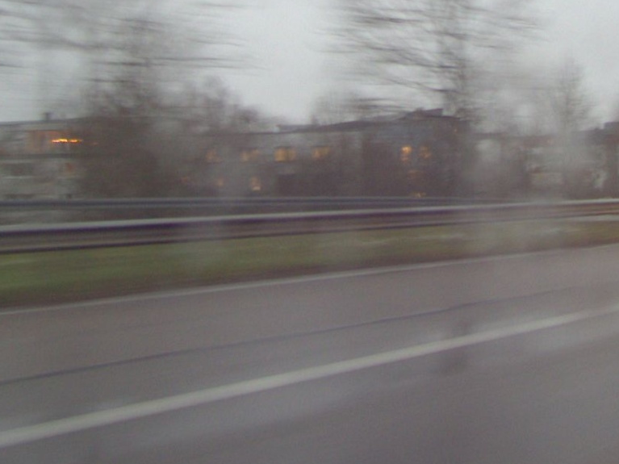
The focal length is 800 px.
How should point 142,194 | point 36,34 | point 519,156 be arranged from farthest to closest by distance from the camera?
point 519,156
point 142,194
point 36,34

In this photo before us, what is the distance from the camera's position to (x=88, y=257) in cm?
1567

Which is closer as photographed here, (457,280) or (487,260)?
(457,280)

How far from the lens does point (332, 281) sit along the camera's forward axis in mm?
9833

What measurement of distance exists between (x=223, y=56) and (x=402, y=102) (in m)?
5.39

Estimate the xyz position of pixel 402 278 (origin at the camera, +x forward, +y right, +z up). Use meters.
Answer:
(10.21, 1.19, -0.56)

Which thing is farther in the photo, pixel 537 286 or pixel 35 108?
pixel 35 108

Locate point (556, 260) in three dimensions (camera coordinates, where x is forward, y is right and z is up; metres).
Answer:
(11.88, 3.72, -0.42)

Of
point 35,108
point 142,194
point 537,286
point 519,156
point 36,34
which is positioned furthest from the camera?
point 519,156

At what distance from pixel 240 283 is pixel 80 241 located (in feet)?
6.23

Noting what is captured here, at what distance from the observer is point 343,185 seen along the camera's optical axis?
39219mm

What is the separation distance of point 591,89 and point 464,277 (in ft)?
139

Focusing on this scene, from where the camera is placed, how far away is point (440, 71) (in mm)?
17432

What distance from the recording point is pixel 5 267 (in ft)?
46.6

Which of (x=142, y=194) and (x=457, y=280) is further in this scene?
(x=142, y=194)

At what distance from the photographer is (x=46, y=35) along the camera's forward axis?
38.2 feet

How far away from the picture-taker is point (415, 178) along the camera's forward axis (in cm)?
4018

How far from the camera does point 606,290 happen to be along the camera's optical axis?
9.03m

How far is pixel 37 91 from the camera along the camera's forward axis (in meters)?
12.1

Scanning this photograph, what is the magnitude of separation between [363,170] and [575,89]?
1882cm

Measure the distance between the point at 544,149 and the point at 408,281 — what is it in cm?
4237

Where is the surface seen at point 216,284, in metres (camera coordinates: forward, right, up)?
(9.76, -1.09, -0.59)

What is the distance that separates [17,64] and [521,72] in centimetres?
1176
